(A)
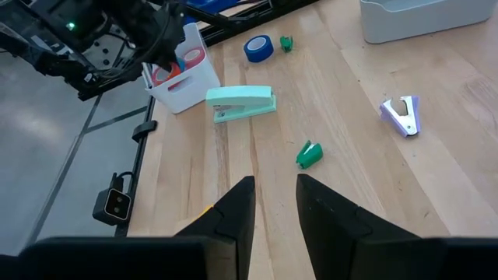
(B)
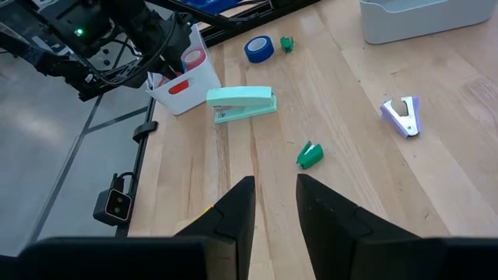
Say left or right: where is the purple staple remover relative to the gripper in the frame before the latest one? right
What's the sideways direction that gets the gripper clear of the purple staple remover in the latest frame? left
